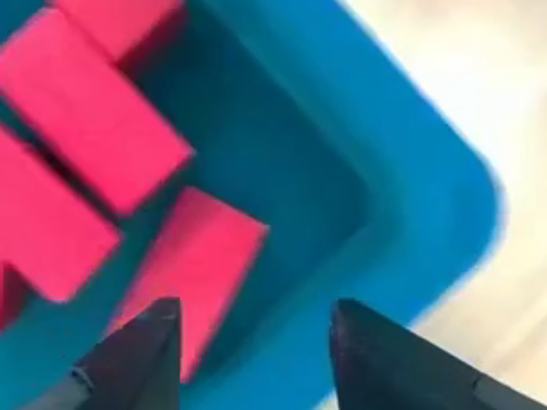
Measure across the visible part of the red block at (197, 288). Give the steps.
True size: about 3.2 cm
Edges: (144, 259), (229, 306)
Apparent size = sqrt((229 - 144)^2 + (306 - 259)^2) = 97 px
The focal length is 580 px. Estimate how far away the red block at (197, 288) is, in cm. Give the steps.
Distance from the camera = focal length * true size / apparent size = 580 * 3.2 / 97 = 19.1 cm
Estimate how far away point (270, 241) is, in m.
0.206
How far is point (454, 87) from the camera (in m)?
0.203
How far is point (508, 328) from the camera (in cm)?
20.7
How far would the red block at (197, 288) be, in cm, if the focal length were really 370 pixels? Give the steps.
Distance from the camera = focal length * true size / apparent size = 370 * 3.2 / 97 = 12.2 cm
